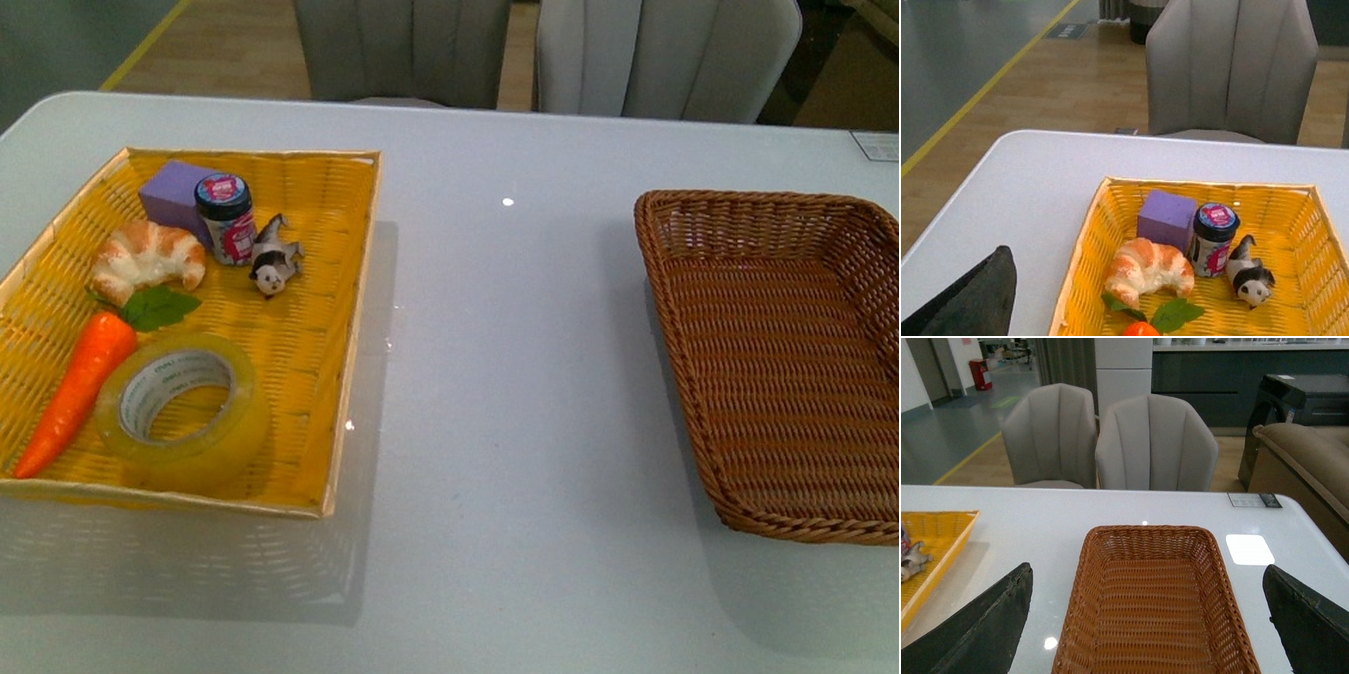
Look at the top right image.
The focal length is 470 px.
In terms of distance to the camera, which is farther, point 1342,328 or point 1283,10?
point 1283,10

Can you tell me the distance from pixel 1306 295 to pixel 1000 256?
483 millimetres

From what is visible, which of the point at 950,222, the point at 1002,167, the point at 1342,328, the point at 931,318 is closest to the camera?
the point at 931,318

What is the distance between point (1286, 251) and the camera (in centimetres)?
57.2

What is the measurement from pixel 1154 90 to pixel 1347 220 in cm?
73.3

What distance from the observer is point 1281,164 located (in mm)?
776

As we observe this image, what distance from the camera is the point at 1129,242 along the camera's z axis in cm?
51.6

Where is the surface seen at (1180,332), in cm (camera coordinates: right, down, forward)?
(5.7, 16.8, 47.7)

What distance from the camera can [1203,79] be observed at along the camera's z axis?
126.8cm

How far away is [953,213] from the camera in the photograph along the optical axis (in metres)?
0.693

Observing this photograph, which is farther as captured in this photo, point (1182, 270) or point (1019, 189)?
point (1019, 189)

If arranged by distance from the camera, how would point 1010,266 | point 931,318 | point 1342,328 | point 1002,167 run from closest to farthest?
point 931,318
point 1010,266
point 1342,328
point 1002,167

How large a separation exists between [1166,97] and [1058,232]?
0.743 meters

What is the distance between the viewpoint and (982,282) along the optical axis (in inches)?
3.45

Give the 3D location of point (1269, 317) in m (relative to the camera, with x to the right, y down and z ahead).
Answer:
(0.153, 0.158, 0.488)

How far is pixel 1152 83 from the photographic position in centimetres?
126.4

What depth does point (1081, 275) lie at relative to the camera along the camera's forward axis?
48.0cm

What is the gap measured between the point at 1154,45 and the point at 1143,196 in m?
0.690

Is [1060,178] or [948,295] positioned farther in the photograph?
[1060,178]

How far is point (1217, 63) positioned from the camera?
1.239 m

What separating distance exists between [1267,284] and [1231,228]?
7.1cm

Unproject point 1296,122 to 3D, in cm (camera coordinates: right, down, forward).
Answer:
(44.3, -11.8, 119.2)

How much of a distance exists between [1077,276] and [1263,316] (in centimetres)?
20.0
